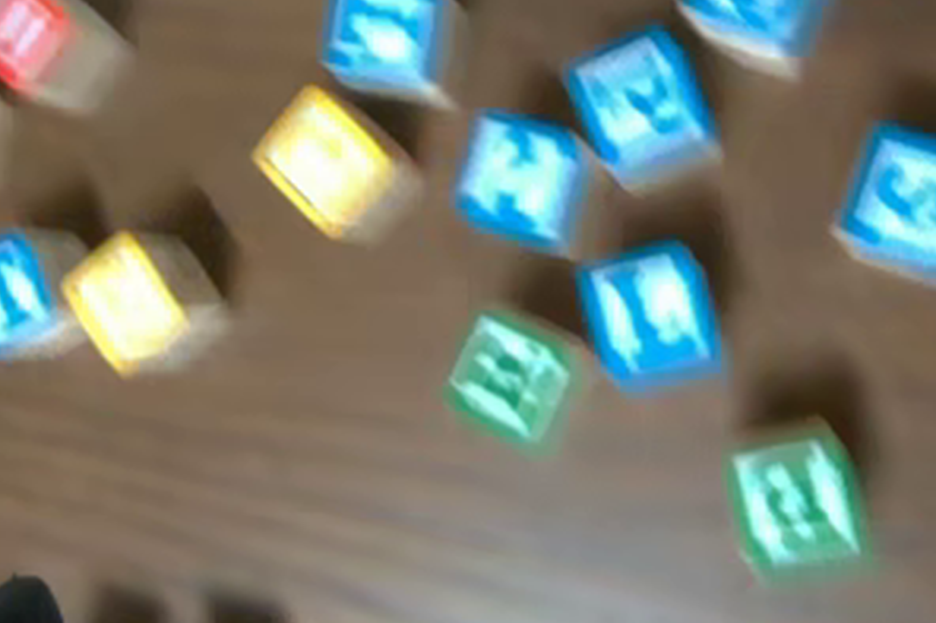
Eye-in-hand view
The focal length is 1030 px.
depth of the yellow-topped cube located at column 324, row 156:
300 mm
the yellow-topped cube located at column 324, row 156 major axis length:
46 mm
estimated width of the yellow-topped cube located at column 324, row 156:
33 mm
